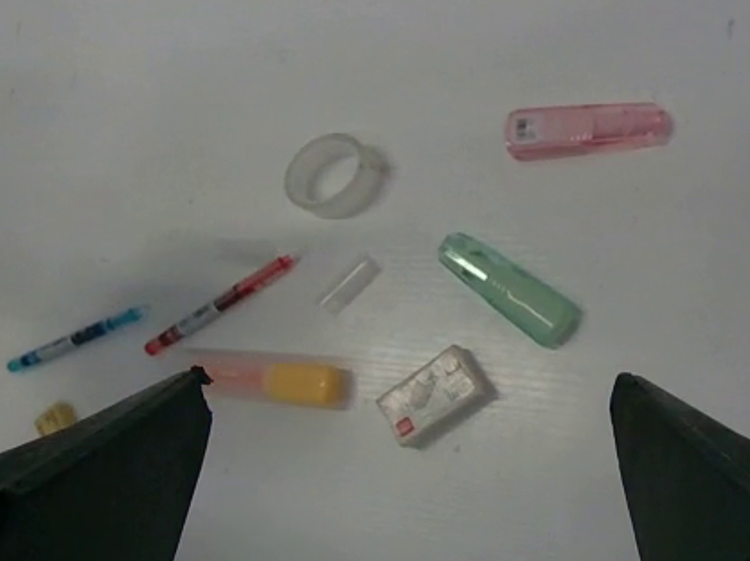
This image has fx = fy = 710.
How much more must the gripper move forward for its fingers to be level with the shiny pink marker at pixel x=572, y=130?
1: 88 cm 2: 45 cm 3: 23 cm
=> 3
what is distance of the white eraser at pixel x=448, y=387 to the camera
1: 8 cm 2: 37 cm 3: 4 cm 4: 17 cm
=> 2
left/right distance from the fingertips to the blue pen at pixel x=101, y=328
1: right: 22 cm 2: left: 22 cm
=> 2
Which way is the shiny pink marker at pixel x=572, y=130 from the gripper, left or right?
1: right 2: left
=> 1
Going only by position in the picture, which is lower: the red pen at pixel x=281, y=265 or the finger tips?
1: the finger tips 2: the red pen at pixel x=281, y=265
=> 1
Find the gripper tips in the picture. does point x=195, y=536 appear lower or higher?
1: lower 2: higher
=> 1
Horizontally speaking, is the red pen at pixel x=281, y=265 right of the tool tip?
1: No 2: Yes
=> 1
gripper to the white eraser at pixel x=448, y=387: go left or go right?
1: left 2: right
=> 2
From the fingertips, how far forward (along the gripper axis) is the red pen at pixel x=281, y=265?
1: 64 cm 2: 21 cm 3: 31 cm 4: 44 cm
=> 2
